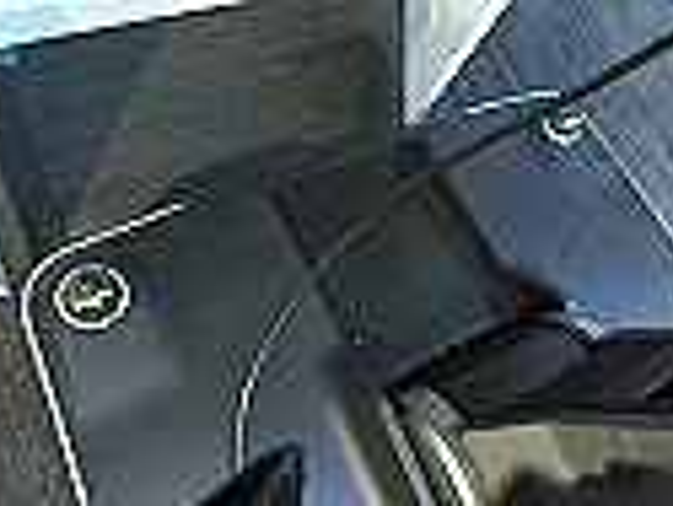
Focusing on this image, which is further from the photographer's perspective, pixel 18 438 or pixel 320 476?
pixel 18 438

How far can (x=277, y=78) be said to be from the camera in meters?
0.821

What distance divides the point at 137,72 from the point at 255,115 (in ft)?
0.608

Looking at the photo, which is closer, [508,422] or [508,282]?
[508,422]

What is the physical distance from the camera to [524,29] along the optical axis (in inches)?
39.99

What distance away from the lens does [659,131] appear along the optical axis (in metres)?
1.024

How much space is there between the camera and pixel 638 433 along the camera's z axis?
0.646ft

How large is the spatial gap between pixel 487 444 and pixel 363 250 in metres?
0.257

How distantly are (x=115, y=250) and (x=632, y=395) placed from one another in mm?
398

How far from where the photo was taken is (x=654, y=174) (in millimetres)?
986

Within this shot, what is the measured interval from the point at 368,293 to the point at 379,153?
0.185m

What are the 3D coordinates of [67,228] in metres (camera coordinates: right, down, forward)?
(-0.362, -0.032, 0.669)

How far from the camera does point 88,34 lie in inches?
29.81

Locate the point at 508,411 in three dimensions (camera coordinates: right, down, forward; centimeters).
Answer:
(11.1, 10.2, 30.3)

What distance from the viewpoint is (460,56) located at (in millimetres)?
625

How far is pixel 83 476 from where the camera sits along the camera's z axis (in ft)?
1.169

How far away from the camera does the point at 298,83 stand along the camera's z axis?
2.716 ft

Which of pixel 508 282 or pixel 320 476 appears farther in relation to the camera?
pixel 508 282

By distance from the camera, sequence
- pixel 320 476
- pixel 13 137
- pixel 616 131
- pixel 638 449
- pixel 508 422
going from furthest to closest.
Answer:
pixel 616 131, pixel 13 137, pixel 320 476, pixel 508 422, pixel 638 449

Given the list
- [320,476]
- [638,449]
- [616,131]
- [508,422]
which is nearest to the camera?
[638,449]

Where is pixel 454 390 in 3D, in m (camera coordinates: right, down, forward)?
(0.089, 0.103, 0.355)

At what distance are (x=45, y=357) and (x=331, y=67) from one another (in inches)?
25.98

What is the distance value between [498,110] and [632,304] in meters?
0.271
